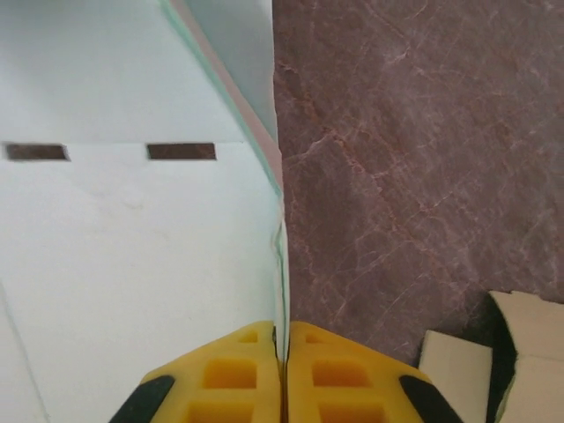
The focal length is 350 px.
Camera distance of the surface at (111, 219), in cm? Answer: 15.3
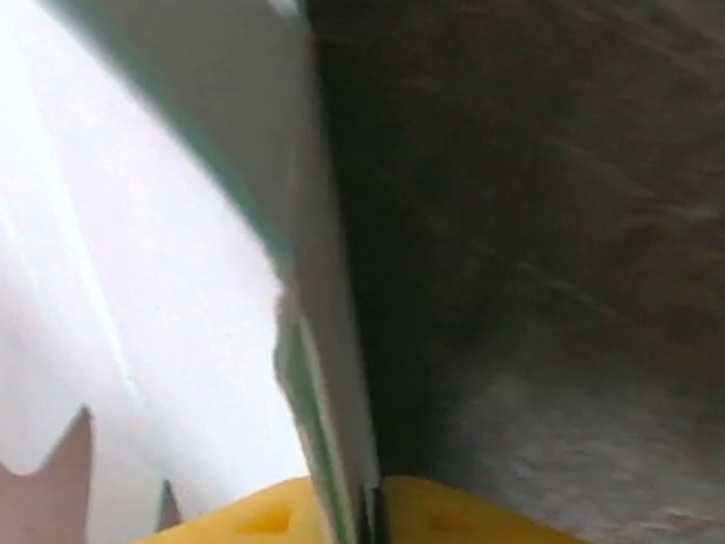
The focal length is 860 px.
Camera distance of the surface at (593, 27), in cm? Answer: 7.3
